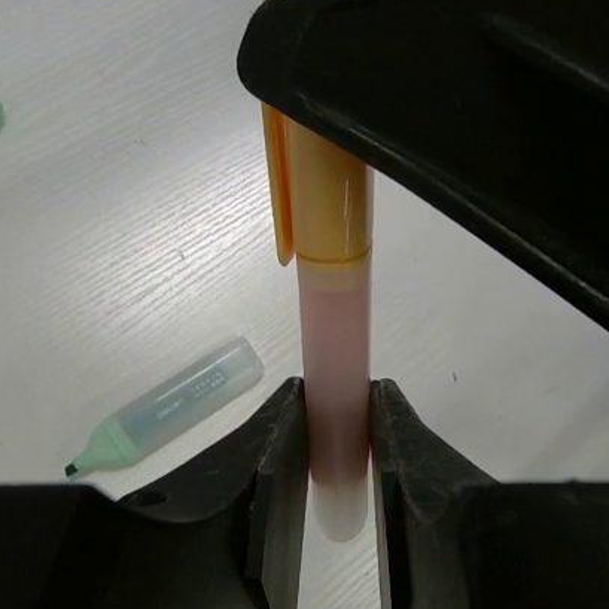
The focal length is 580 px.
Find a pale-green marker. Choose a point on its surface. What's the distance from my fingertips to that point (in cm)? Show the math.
Where the fingertips would meet: at (340, 387), depth ≈ 14.9 cm
Pale-green marker: at (225, 374), depth ≈ 29.5 cm
Forward = object depth − fingertip depth = 29.5 − 14.9 = 14.6 cm
Right of the fingertips ≈ -6.4 cm
Down from the fingertips ≈ 0.9 cm
Total distance = √(forward² + right² + down²) = √(14.6² + (-6.4)² + 0.9²) = 16.0 cm
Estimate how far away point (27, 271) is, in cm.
28.4
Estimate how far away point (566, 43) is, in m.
0.074
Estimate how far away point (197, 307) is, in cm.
30.3
